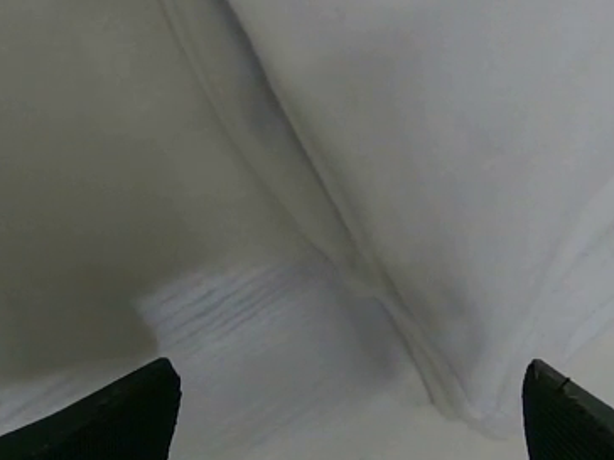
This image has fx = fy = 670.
1. Can you tell how far the clothing at (461, 393) is from the camera? Tell me briefly.
Along the camera's viewing axis, the clothing at (461, 393) is 20 centimetres out.
2. Who's farther from the camera here, point (329, 10) or point (402, 230)? Tell me briefly.
Measured from the camera, the farther of point (329, 10) and point (402, 230) is point (402, 230).
3. Judging from the image, how far is the clothing at (461, 393) from point (329, 10)? Tell me briefly.
A string stretched from the clothing at (461, 393) to point (329, 10) would measure 12 centimetres.
4. In this image, which is closer: point (543, 167) or point (415, 5)? Tell me briefly.
Comparing point (543, 167) and point (415, 5), the smaller distance from the camera belongs to point (415, 5).
5. What distance is point (513, 48) from the camera at? Tell me briefly.
The camera sees point (513, 48) at a depth of 17 centimetres.
6. Which is the more faraway one, point (530, 142) or point (540, 379)? Tell me briefly.
Comparing point (540, 379) and point (530, 142), the more distant object is point (530, 142).
7. How far is point (415, 5) to point (513, 48)? Tell me briefly.
Straight-line distance, point (415, 5) to point (513, 48): 3 centimetres.
8. Report the point-to-point distance between point (530, 142) and point (540, 379). Tell me briefly.
The segment joining point (530, 142) and point (540, 379) has a length of 8 centimetres.
